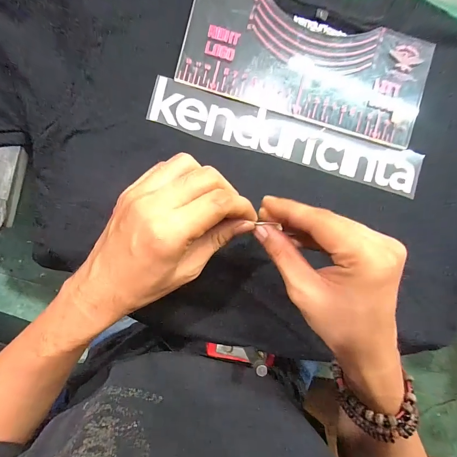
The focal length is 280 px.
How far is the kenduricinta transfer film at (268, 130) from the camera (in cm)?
30.1
